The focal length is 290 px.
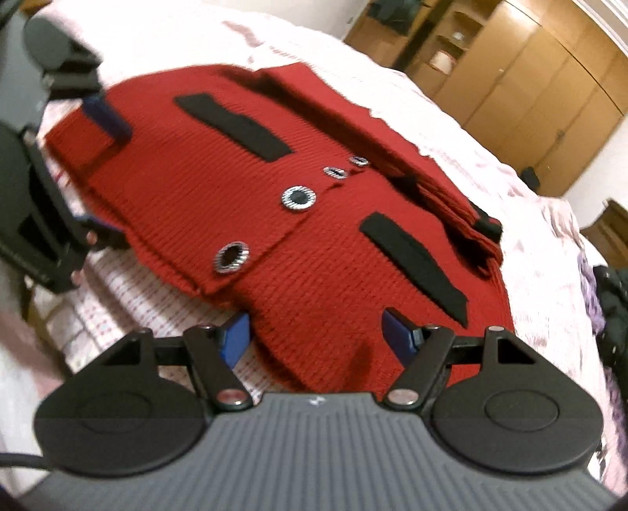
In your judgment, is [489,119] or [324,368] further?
[489,119]

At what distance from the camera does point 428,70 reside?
2.454 m

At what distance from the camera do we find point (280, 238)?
181 millimetres

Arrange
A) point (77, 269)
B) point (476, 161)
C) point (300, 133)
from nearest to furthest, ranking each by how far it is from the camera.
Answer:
point (77, 269), point (300, 133), point (476, 161)

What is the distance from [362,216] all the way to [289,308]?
0.109 meters

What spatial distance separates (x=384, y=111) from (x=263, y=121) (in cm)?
37.8

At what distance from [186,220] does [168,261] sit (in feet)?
0.095

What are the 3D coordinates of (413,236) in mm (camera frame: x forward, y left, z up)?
(263, -88, 10)

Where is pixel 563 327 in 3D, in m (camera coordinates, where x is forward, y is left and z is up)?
(0.362, -0.427, -0.141)

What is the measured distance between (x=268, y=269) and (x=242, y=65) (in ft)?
1.366

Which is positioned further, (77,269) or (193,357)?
(77,269)

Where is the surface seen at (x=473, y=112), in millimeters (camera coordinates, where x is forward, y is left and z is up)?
(2273, -1455, 1258)

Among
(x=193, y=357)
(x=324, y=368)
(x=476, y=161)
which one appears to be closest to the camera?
(x=193, y=357)

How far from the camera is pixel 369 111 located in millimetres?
506

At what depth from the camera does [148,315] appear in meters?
0.144

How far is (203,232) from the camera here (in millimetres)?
169

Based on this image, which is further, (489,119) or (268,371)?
(489,119)

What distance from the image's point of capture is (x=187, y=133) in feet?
0.682

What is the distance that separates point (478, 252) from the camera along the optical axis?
323 millimetres

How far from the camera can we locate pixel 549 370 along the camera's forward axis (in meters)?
0.054

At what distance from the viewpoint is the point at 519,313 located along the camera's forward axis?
289 millimetres

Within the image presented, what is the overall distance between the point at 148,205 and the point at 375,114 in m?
0.491

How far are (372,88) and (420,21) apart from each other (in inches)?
108.12
